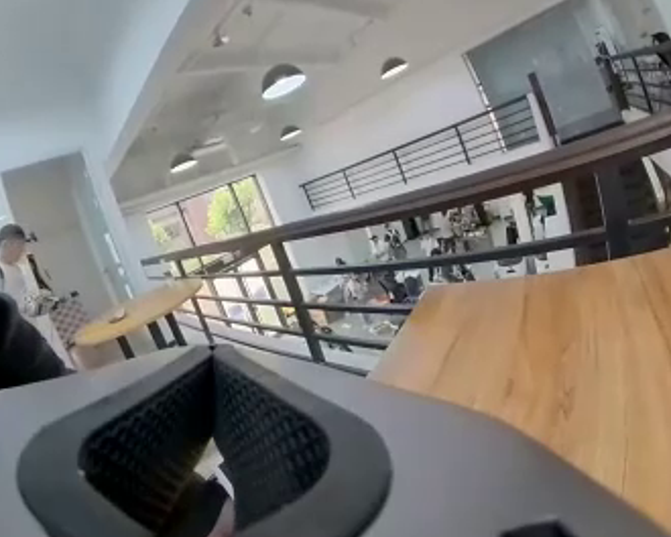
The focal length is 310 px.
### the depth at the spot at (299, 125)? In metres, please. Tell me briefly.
6.73 m or so.

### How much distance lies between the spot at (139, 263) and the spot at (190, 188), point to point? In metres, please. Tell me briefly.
About 3.28 m.

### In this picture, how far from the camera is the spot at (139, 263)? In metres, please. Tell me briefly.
Maybe 2.71 m.

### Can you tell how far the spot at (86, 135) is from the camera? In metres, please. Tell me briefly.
Somewhere near 2.20 m.

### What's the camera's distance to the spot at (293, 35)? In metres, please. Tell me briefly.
Around 4.22 m.

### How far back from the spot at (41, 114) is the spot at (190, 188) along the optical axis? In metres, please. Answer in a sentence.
Depth difference is 3.63 m.

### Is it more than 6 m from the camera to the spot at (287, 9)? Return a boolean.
False

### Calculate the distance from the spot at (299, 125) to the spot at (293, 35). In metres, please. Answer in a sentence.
I get 2.56 m.

